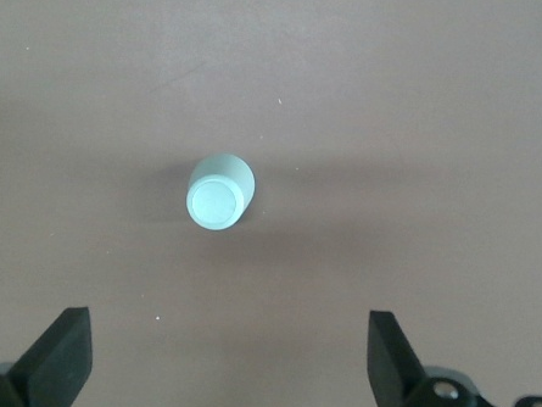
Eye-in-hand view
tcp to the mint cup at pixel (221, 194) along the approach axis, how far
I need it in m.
0.294
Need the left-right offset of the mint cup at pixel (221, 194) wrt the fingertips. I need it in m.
left 0.030
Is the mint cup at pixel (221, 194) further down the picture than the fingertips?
no
